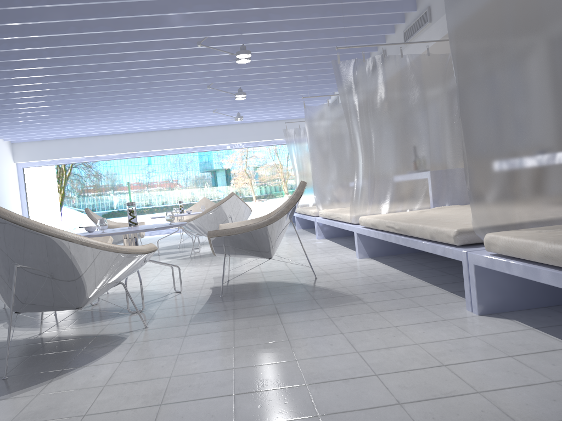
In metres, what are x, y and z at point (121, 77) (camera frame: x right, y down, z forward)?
(-2.15, -1.79, 6.56)

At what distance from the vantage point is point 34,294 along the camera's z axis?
7.57ft

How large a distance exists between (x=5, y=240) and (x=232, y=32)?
3.84m

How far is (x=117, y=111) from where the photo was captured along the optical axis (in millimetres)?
8926

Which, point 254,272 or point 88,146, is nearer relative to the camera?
point 254,272

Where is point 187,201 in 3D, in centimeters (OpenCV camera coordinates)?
(-255, -25, 1329)

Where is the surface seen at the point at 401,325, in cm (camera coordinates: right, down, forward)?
(56, 54, 227)

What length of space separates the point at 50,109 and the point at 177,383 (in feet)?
24.8

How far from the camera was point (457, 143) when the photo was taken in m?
4.65

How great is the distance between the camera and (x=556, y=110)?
239 cm

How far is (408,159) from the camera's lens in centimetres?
462

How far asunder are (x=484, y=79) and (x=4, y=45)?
485 centimetres

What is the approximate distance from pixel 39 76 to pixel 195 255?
2.99 meters

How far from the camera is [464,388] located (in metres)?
1.53

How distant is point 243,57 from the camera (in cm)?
547

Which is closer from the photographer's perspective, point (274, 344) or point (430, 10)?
point (274, 344)

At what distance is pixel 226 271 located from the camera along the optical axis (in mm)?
4600

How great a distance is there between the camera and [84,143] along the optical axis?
11.3 meters

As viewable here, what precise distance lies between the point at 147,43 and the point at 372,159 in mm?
2934

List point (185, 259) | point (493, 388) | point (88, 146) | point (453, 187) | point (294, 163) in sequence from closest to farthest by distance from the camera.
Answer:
point (493, 388), point (453, 187), point (185, 259), point (294, 163), point (88, 146)

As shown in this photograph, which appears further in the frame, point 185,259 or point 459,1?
point 185,259

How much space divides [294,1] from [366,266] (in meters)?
2.60

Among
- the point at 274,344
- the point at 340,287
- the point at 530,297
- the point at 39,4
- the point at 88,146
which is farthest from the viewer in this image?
the point at 88,146
